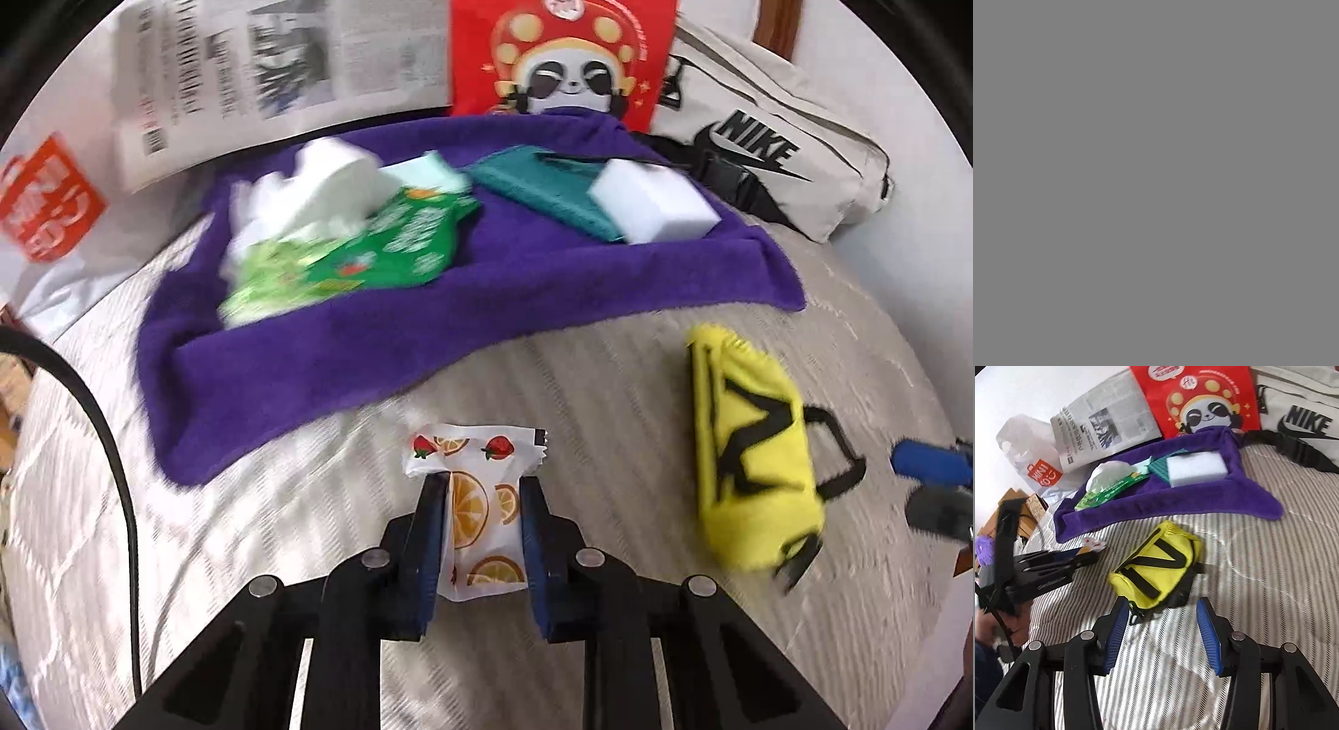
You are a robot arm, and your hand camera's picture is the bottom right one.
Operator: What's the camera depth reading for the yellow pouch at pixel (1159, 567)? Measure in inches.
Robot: ~7.6 inches
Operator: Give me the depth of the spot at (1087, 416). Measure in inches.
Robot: ~13.4 inches
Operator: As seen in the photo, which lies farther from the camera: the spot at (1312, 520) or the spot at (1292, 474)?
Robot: The spot at (1292, 474)
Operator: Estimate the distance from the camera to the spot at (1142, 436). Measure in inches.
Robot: ~14.6 inches
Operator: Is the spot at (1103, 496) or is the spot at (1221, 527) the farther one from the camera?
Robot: The spot at (1103, 496)
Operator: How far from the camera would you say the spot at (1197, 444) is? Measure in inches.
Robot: ~13.1 inches
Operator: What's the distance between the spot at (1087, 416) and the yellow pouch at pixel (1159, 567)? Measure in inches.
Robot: ~16.6 inches
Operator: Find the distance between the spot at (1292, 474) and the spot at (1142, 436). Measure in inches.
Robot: ~13.0 inches
